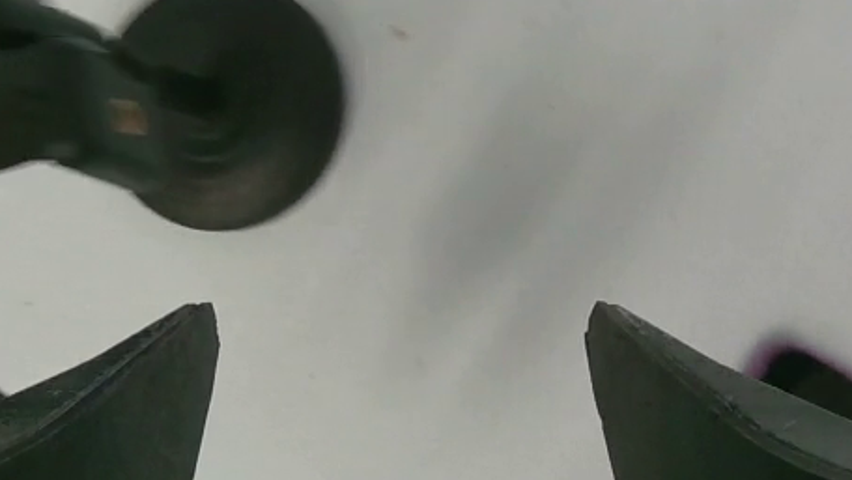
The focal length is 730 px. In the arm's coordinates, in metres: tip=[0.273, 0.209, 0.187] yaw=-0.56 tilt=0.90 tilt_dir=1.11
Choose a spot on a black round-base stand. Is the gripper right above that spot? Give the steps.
Black round-base stand: at (245, 66)
Going straight down, the gripper lands at: (456, 274)
Error right in the picture ≈ -0.092 m
Error up in the picture ≈ 0.092 m
Picture right, in the arm's axes = (cos(yaw), sin(yaw)) = (cos(-0.56), sin(-0.56)) = (0.847, -0.531)
Picture up, in the arm's axes = (-sin(yaw), cos(yaw)) = (0.531, 0.847)
Move = error right * picture right + error up * picture up = -0.092 * (0.847, -0.531) + 0.092 * (0.531, 0.847) = (-0.029, 0.127) m
Goal = tip + move = (0.273, 0.209) + (-0.029, 0.127) = (0.244, 0.336) m
Distance to move = sqrt((-0.029)^2 + 0.127^2) = 0.130 m
Lined up (within 0.02 m)? 0.130 >= 0.02, so no
